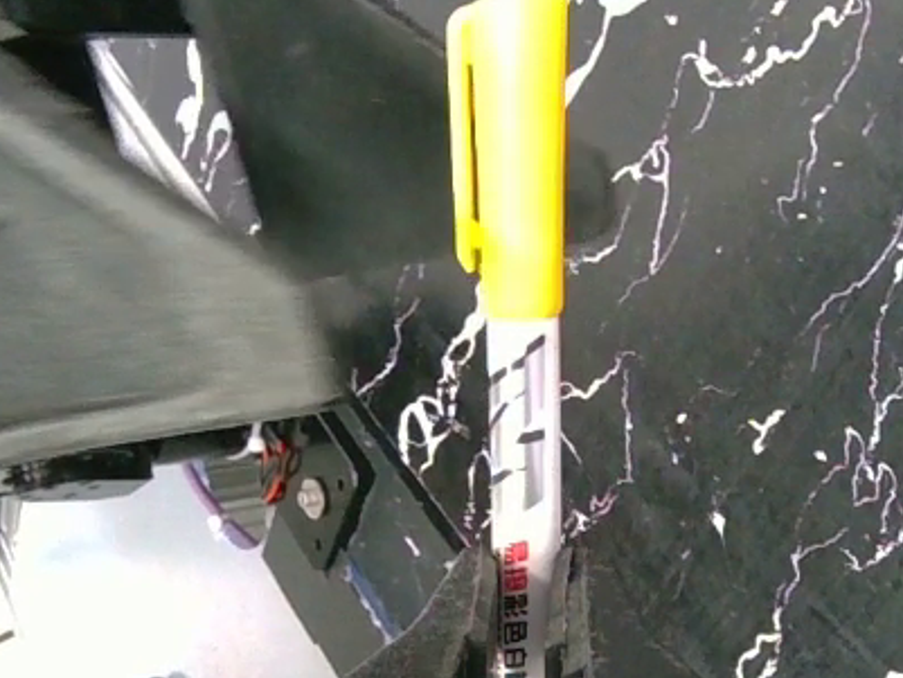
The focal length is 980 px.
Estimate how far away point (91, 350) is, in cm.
9.6
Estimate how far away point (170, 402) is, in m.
0.10
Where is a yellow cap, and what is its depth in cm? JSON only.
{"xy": [505, 28], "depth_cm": 11.7}
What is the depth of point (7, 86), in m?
0.09
